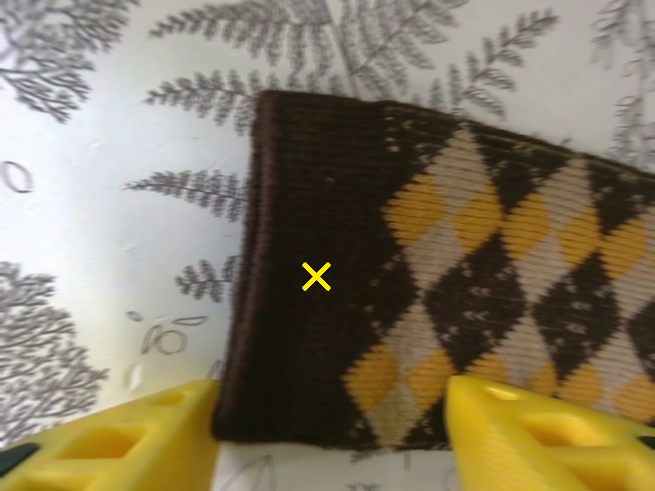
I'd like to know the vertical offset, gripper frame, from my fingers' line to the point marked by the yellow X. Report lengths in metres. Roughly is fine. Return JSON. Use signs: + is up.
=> {"up_m": 0.03}
